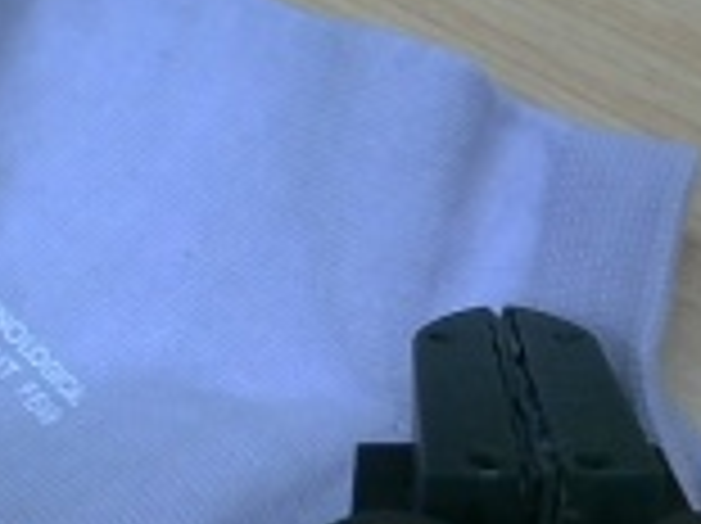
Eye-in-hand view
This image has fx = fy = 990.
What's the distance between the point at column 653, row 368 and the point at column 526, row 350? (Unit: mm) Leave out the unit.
22
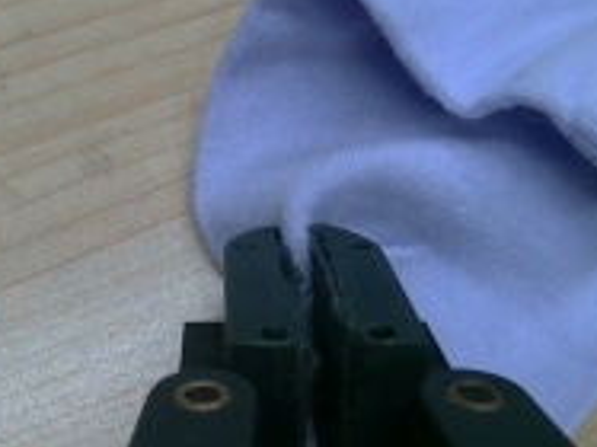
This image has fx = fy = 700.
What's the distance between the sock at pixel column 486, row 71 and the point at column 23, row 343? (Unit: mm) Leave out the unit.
80
